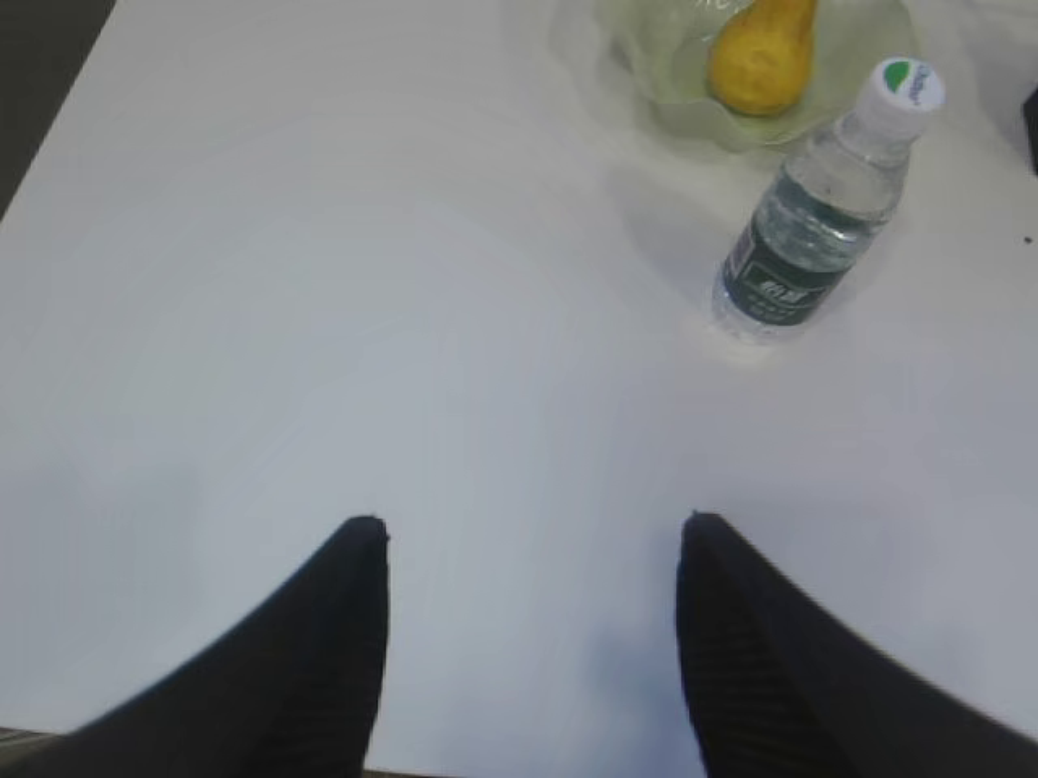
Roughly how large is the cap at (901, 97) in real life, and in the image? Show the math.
Real span ≈ 3.3 cm
Endpoints: (880, 132), (924, 61)
Span in pixels = √((924 - 880)² + (132 - 61)²) = 84 px
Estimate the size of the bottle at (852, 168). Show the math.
Real span ≈ 17.2 cm
Endpoints: (729, 331), (930, 68)
Span in pixels = √((930 - 729)² + (331 - 68)²) = 331 px
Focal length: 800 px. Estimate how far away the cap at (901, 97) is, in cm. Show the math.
Depth = focal length × real span / span in pixels = 800 × 3.3 / 84 = 31.4 cm
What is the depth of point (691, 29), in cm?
57.8
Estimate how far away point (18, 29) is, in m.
1.021
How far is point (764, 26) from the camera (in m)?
0.501
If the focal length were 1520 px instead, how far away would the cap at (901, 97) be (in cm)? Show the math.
Depth = focal length × real span / span in pixels = 1520 × 3.3 / 84 = 59.7 cm
